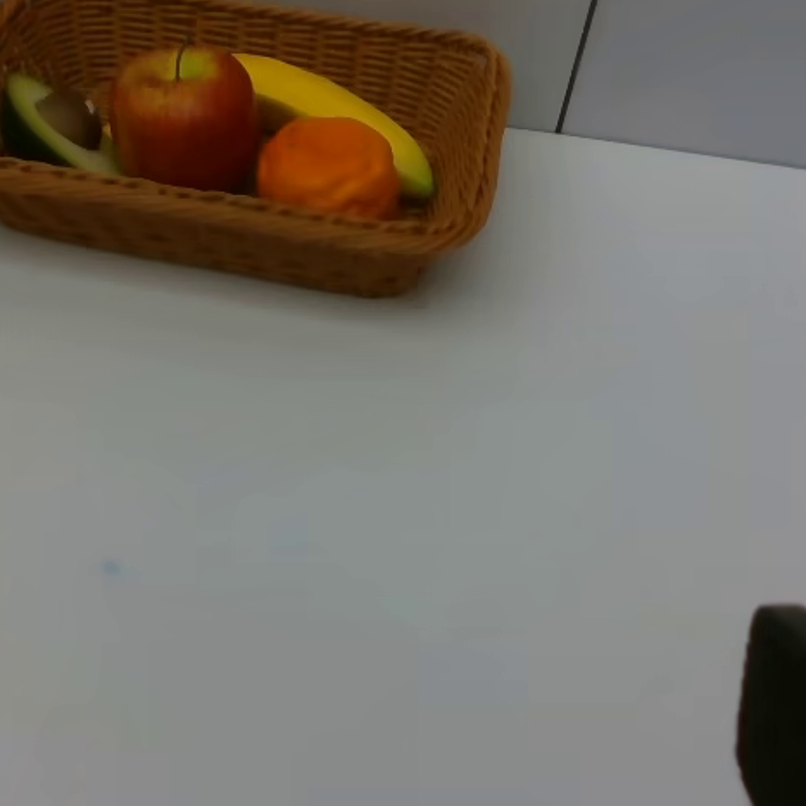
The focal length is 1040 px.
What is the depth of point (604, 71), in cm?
63.8
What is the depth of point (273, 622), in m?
0.42
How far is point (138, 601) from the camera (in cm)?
42.8
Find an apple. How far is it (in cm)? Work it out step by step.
Pixel: (187, 128)
Opposite edges: (113, 110), (257, 121)
Apparent size = √((257 - 113)² + (121 - 110)²) = 144 px
Real size ≈ 7.6 cm
Distance from the camera = focal length × real size / apparent size = 1040 × 7.6 / 144 = 54.9 cm
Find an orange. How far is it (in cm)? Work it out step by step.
Pixel: (325, 163)
Opposite edges: (262, 151), (397, 175)
Apparent size = √((397 - 262)² + (175 - 151)²) = 137 px
Real size ≈ 7.0 cm
Distance from the camera = focal length × real size / apparent size = 1040 × 7.0 / 137 = 53.1 cm
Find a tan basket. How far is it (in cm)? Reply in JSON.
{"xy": [62, 30], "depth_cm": 62.9}
